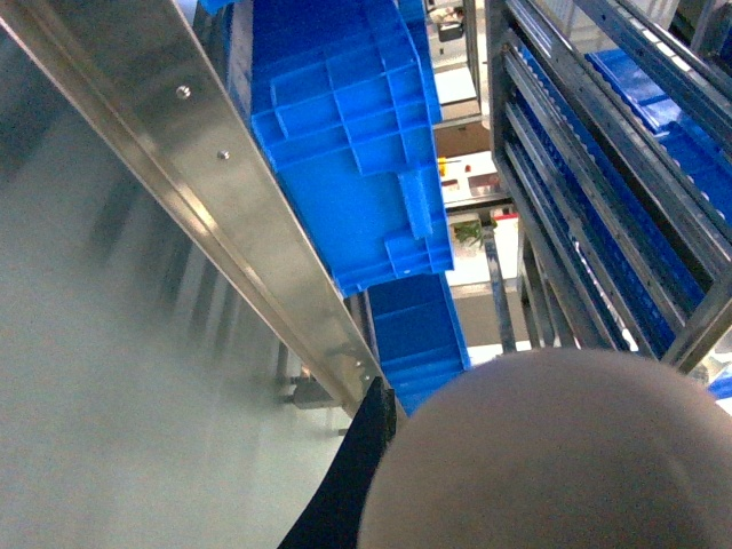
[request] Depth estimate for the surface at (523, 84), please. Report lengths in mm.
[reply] about 1168 millimeters
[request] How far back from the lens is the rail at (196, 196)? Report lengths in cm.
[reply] about 38.5 centimeters
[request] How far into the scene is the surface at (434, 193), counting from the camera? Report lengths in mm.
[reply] about 499 millimeters
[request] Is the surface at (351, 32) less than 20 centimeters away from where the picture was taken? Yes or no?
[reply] no
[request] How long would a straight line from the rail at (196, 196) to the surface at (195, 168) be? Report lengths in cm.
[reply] about 2.7 centimeters
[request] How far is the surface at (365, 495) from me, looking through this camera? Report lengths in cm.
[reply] about 8.6 centimeters
